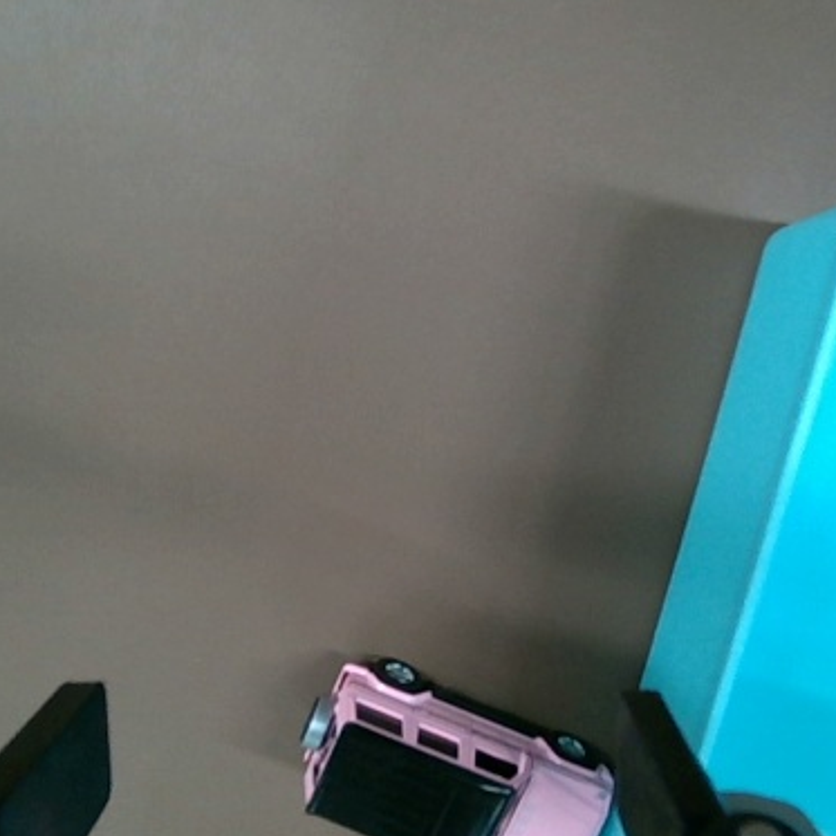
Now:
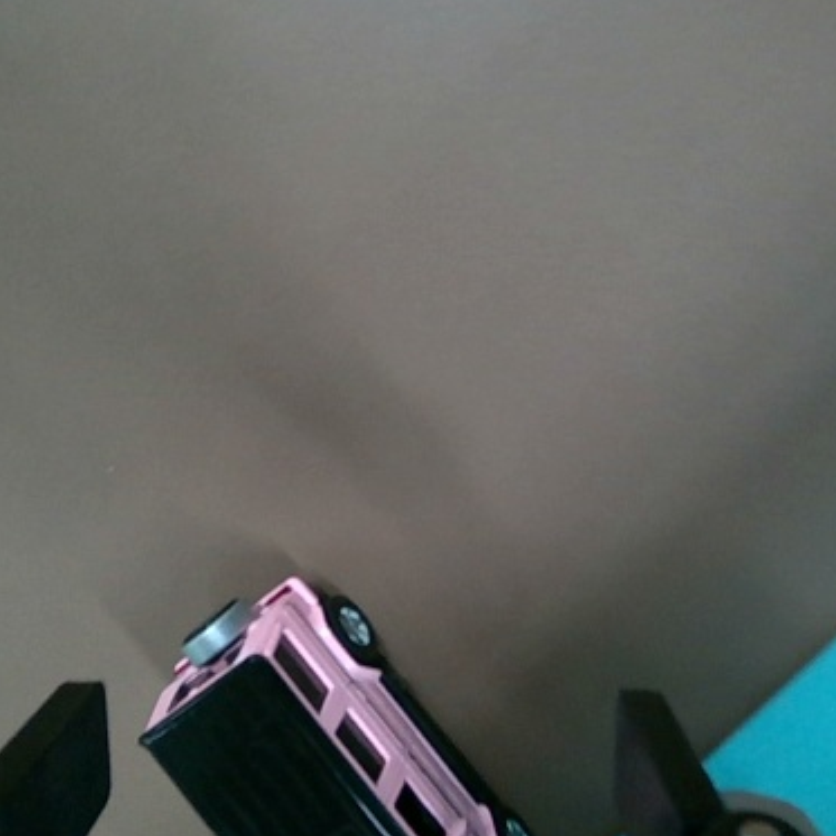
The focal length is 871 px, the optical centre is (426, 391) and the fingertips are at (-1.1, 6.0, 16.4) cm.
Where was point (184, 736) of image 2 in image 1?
[331, 794]
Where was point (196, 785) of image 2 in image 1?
[353, 818]
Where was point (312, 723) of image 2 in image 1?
[401, 745]
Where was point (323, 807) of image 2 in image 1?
[432, 789]
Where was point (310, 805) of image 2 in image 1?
[424, 792]
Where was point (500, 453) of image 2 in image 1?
[431, 520]
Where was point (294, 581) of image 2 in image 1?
[348, 666]
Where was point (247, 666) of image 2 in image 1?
[345, 733]
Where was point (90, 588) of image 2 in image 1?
[224, 739]
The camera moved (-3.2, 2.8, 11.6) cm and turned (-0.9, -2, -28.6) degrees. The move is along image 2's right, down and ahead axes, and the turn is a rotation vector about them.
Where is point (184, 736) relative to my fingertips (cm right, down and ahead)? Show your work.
Same point in image 1: (331, 794)
Lens distortion: small
Corrected for the turn = (331, 794) rotated by (0.9, 2, 28.6) degrees = (186, 690)
Shift in y = 690 - 736 = -46 px
Pixels from centre = 690 - 391 = 299 px
Depth = (focal length × move down - pixels from centre × move ahead) / shift = (871 × 2.8 - 299 × 11.6) / (-46) = (2438.8 - 3468.4) / (-46) = -1029.6 / (-46) = 22.4 cm
Right of the camera = (x - centre x) × depth / focal length = (184 - 426) × 22.4 / 871 = -6.2 cm
Down from the camera = (y - centre y) × depth / focal length = (736 - 391) × 22.4 / 871 = 8.9 cm
From the fingertips = (right, down, depth) - fingertips = (-6.2, 8.9, 22.4) - (-1.1, 6.0, 16.4) = (-5.1, 2.9, 6.0) cm
Between the fingers? no
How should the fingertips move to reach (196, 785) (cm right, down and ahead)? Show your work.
Same point in image 1: (353, 818)
Lens distortion: small
Corrected for the turn = (353, 818) rotated by (0.9, 2, 28.6) degrees = (193, 721)
Shift in y = 721 - 785 = -64 px
Pixels from centre = 721 - 391 = 330 px
Depth = (focal length × move down - pixels from centre × move ahead) / shift = (871 × 2.8 - 330 × 11.6) / (-64) = (2438.8 - 3828) / (-64) = -1389.2 / (-64) = 21.7 cm
Right of the camera = (x - centre x) × depth / focal length = (196 - 426) × 21.7 / 871 = -5.7 cm
Down from the camera = (y - centre y) × depth / focal length = (785 - 391) × 21.7 / 871 = 9.8 cm
From the fingertips = (right, down, depth) - fingertips = (-5.7, 9.8, 21.7) - (-1.1, 6.0, 16.4) = (-4.6, 3.8, 5.3) cm
Between the fingers? no
